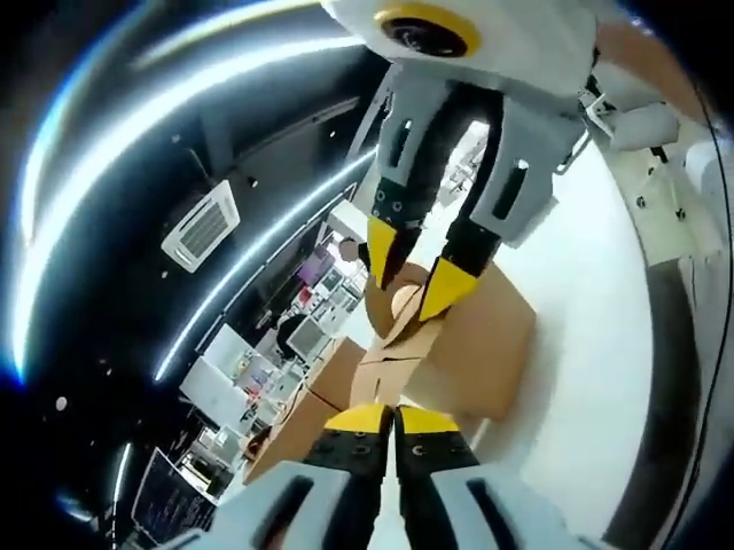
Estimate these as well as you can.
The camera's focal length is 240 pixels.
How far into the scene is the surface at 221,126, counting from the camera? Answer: ~1.43 meters.
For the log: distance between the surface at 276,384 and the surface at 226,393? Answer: ~2.03 meters.
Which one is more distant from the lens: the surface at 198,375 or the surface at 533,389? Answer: The surface at 198,375.
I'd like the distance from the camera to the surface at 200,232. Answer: ~1.94 meters.
